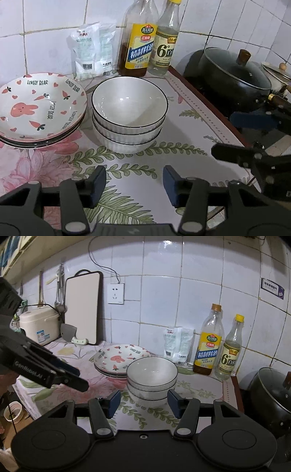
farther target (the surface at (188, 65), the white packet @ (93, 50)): the surface at (188, 65)
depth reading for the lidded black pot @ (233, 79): 503 millimeters
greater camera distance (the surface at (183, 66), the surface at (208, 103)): the surface at (183, 66)
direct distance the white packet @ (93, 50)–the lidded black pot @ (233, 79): 379 millimeters
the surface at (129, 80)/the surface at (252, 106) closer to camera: the surface at (129, 80)
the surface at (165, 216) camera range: 281 millimeters
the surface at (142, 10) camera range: 442 millimeters
